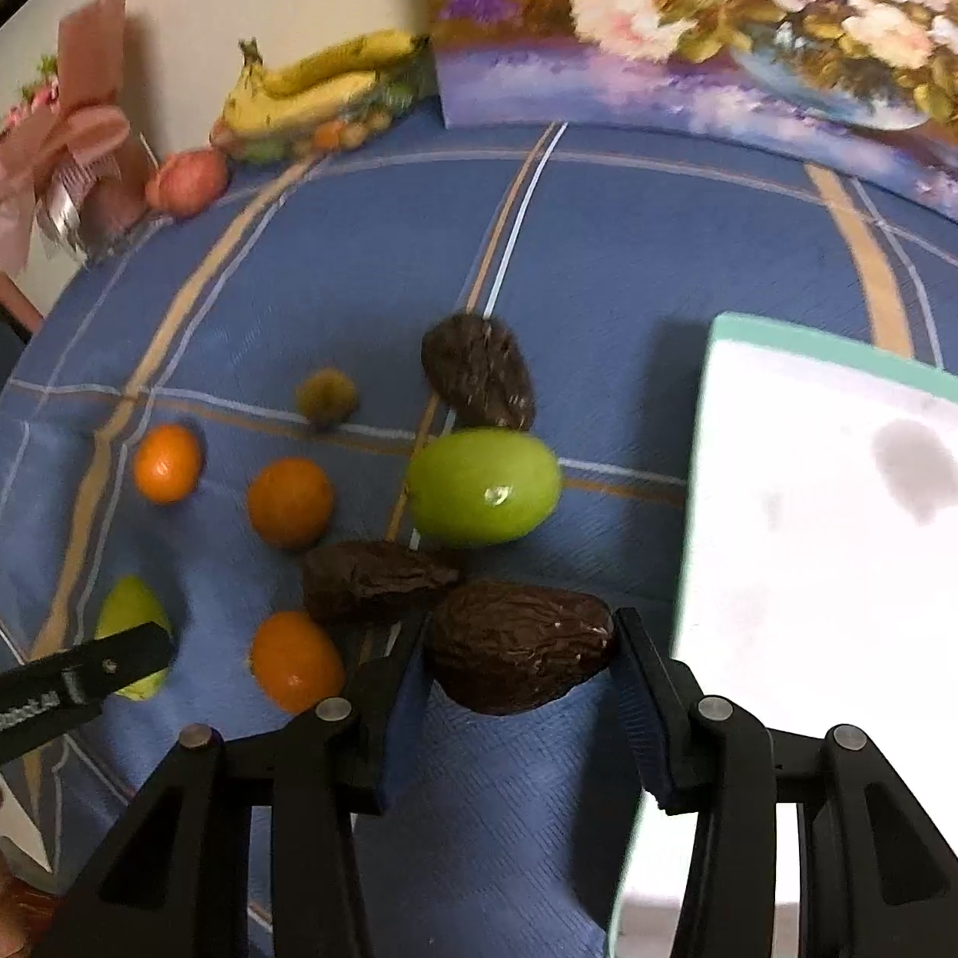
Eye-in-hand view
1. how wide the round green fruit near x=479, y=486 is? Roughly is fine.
49 millimetres
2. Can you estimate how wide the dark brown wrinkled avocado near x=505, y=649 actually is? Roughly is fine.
42 millimetres
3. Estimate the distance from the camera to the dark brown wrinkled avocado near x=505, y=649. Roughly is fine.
97 millimetres
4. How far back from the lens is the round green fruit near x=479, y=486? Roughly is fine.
143 millimetres
